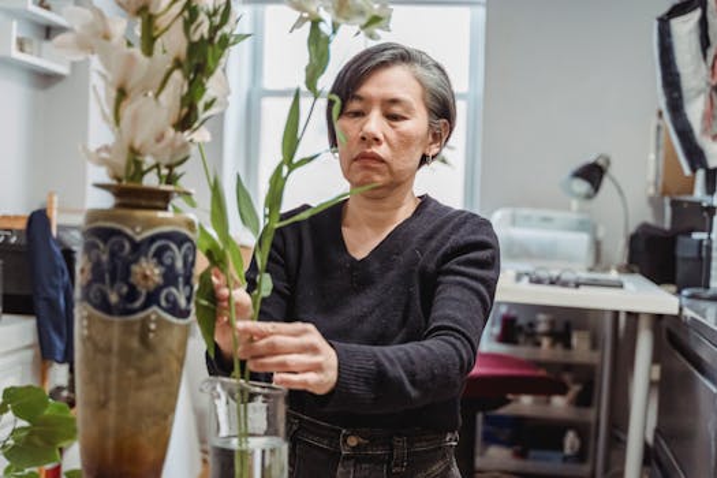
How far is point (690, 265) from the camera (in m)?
3.233
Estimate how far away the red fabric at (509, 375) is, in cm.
291.2
